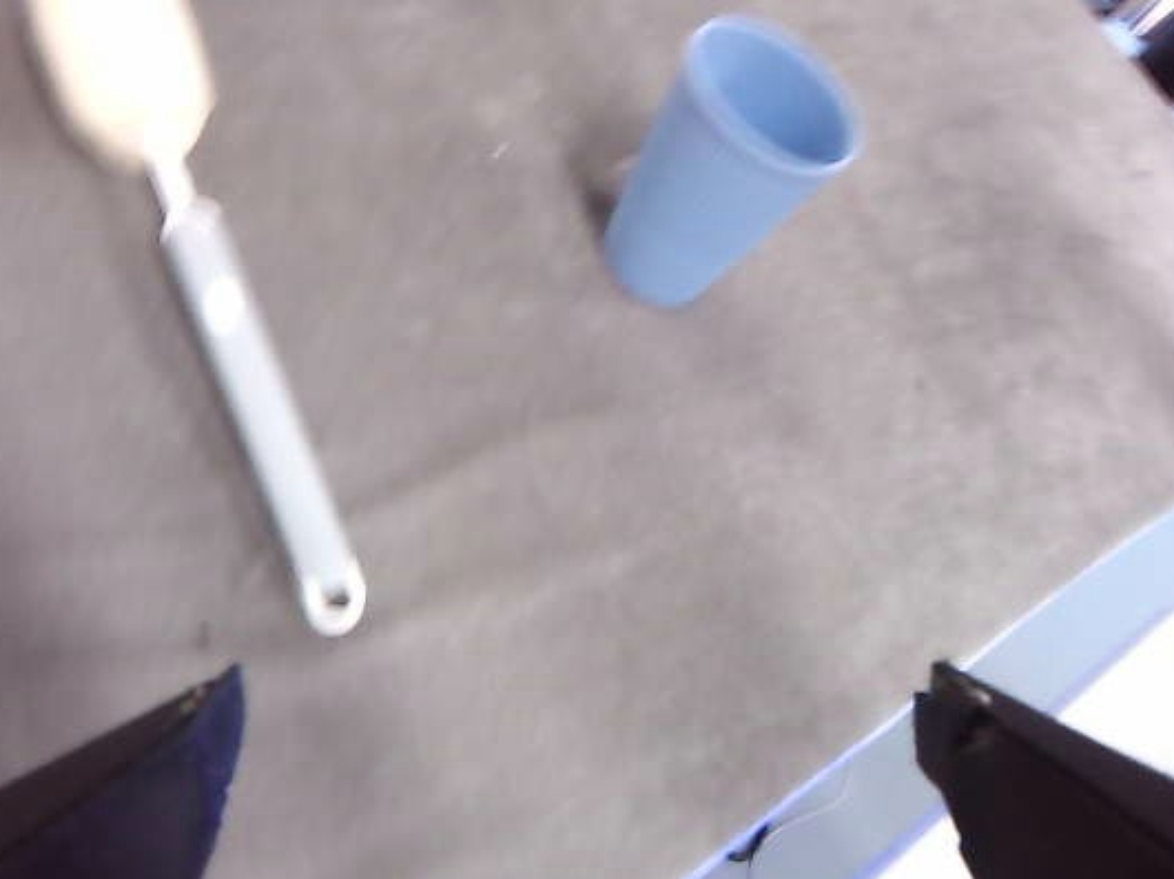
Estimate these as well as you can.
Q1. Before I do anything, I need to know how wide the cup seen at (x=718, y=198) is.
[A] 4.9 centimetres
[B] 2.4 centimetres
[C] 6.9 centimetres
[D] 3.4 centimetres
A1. C

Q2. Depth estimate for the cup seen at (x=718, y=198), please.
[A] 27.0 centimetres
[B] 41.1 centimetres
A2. B

